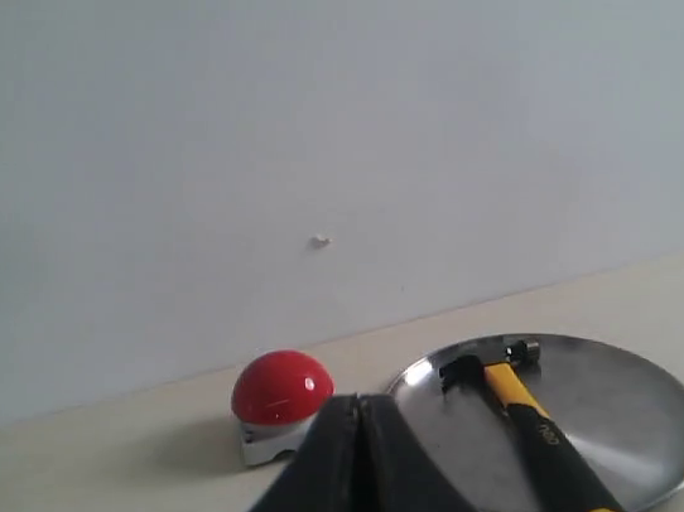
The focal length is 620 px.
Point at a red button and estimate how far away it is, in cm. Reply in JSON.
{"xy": [282, 385], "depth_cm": 54.0}
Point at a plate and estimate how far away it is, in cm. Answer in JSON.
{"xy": [641, 416], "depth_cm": 53.5}
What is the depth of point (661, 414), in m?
0.529
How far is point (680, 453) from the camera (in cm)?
48.0
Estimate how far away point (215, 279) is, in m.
0.707
